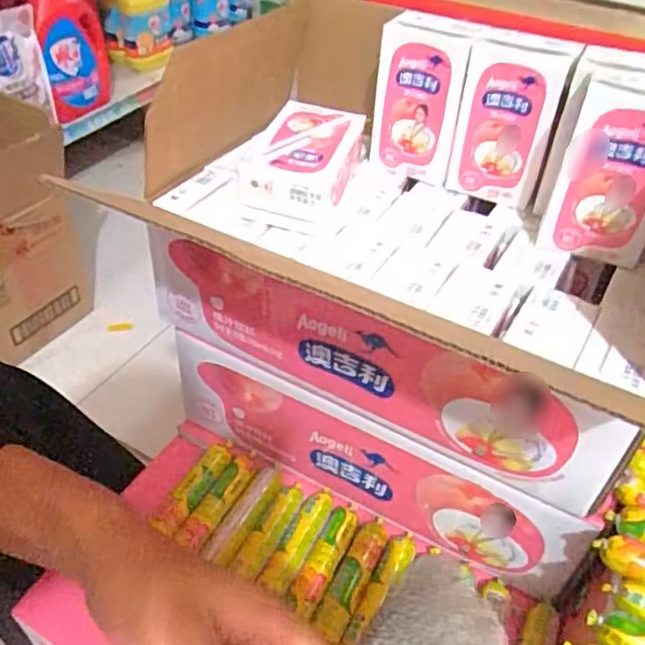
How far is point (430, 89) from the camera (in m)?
0.459
